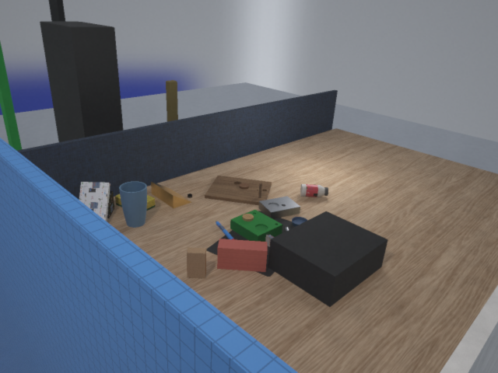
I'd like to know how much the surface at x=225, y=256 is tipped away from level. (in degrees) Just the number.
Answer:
90
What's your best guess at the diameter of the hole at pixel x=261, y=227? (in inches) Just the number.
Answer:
1.5
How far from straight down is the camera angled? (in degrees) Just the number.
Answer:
65
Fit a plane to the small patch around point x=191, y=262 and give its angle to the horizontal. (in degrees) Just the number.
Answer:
90
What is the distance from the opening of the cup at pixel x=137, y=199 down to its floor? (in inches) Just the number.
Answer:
4.5
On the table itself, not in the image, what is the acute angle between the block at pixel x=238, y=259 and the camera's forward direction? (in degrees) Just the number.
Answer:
89
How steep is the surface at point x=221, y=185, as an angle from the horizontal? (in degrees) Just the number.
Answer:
0
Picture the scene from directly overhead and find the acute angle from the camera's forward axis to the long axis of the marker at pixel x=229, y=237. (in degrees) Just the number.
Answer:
30
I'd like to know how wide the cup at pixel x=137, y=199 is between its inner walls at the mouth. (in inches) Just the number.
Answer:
2.8
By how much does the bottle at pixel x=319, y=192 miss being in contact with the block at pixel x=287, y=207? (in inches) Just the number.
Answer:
2.7
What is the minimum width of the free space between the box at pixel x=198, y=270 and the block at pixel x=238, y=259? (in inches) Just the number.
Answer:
1.3
